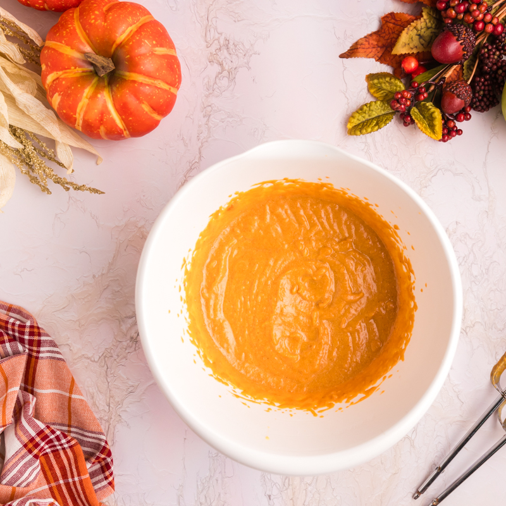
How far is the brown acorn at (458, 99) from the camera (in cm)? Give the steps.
Edge pixels: (456, 80), (456, 112)
Physical size ≈ 2.4 cm
Size in pixels = 112 - 80 = 32 px
Focal length ≈ 1070 px
Distance from the camera = focal length * physical size / size in pixels = 1070 * 2.4 / 32 = 80.2 cm
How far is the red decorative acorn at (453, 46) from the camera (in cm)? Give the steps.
Edge pixels: (432, 44), (475, 44)
Physical size ≈ 3.2 cm
Size in pixels = 475 - 432 = 43 px
Distance from the camera = focal length * physical size / size in pixels = 1070 * 3.2 / 43 = 79.6 cm
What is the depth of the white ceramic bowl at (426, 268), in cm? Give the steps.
Edge pixels: (298, 139), (298, 474)
Physical size ≈ 24.3 cm
Size in pixels = 474 - 139 = 335 px
Distance from the camera = focal length * physical size / size in pixels = 1070 * 24.3 / 335 = 77.6 cm
